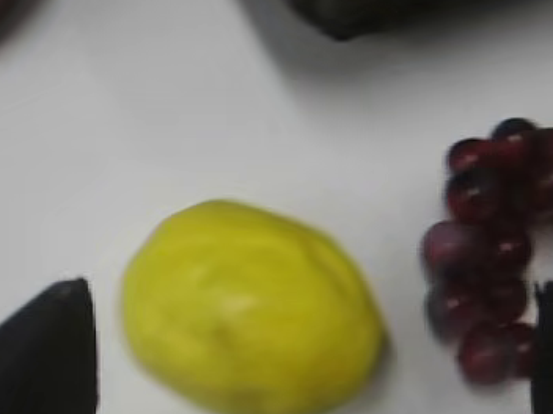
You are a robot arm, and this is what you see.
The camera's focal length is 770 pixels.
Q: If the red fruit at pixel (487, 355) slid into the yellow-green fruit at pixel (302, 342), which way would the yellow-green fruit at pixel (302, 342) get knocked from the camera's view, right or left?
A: left
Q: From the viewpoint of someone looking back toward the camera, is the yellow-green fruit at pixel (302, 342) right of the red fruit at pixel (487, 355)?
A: yes
